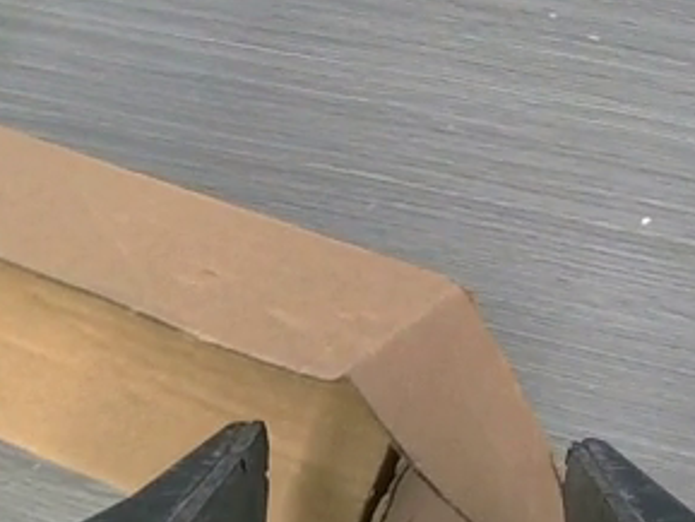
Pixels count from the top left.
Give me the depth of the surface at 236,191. The depth is 41.5 centimetres.
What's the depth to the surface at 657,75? It's about 39.8 centimetres away.
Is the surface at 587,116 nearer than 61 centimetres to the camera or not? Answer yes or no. yes
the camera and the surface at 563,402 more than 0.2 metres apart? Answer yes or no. yes
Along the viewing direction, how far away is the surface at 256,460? About 13.7 centimetres.
